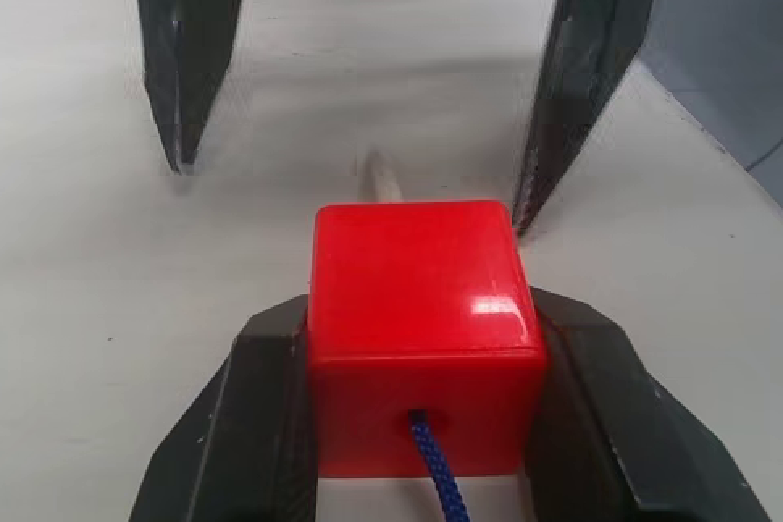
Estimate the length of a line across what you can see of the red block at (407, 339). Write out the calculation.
Physical size ≈ 2.9 cm
Edge pixels: (309, 341), (543, 337)
Apparent size = √((543 - 309)² + (341 - 337)²) = 234 px
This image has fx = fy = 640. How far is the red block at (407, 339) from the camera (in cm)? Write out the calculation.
Distance = focal length · physical size / apparent size = 640 · 2.9 / 234 = 7.9 cm
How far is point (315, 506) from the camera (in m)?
0.084
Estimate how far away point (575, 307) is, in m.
0.084
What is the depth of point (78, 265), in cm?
12.4
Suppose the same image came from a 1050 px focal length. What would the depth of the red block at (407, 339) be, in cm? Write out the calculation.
Distance = focal length · physical size / apparent size = 1050 · 2.9 / 234 = 13.0 cm
